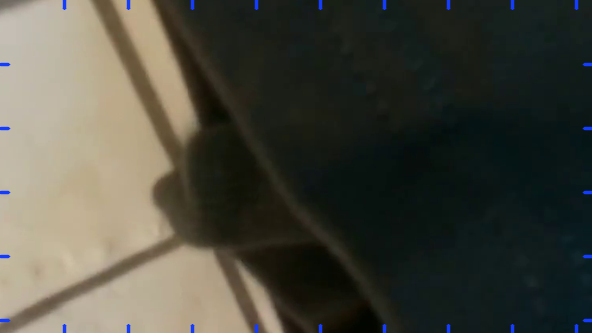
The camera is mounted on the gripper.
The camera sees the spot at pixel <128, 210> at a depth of 10.2 cm.
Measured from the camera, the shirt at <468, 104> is 10.1 cm away.
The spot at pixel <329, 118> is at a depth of 9.6 cm.
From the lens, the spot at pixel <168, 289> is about 10.8 cm away.
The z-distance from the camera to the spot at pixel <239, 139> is 9.9 cm.
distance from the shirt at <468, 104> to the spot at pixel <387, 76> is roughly 1.3 cm
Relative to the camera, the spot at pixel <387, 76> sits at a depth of 9.7 cm.
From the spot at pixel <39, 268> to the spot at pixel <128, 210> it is 1.4 cm.
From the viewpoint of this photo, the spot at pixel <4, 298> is 9.8 cm away.
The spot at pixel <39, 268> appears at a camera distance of 9.9 cm.
